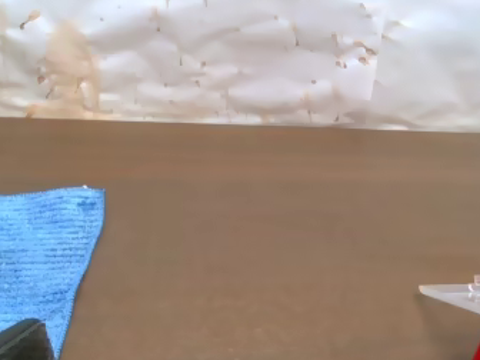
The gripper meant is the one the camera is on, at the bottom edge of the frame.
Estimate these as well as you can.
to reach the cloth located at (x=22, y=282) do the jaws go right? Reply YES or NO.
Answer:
NO
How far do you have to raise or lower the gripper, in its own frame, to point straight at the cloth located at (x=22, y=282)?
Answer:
down by 14.4 cm
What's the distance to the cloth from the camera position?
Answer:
33.5 cm
